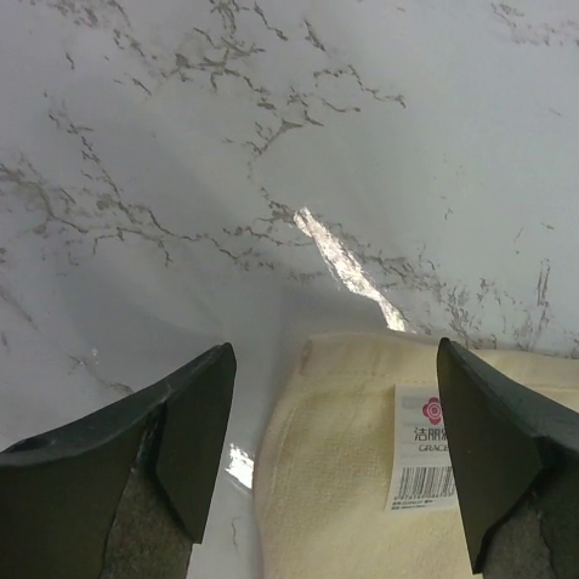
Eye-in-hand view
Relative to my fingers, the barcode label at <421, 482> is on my right.
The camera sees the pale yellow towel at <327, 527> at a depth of 17.5 cm.
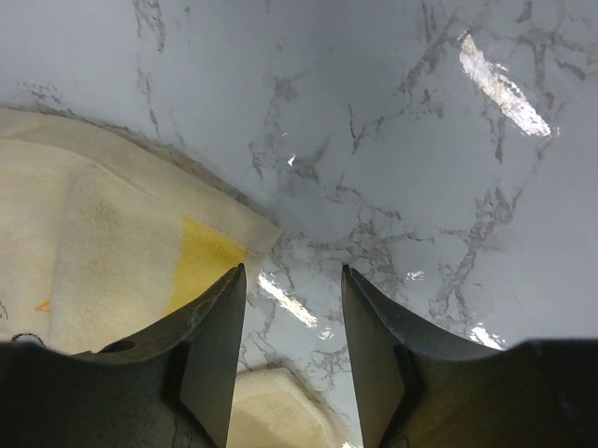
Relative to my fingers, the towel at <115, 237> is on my left.
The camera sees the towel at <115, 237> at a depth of 15.8 cm.
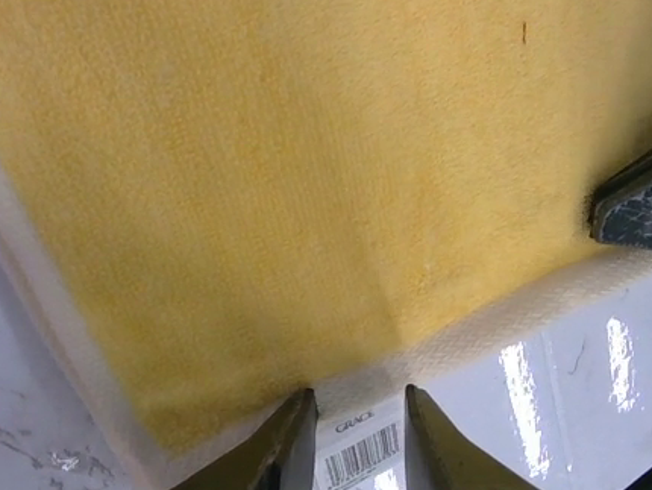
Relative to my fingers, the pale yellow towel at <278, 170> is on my left.
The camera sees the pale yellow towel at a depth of 13.0 cm.
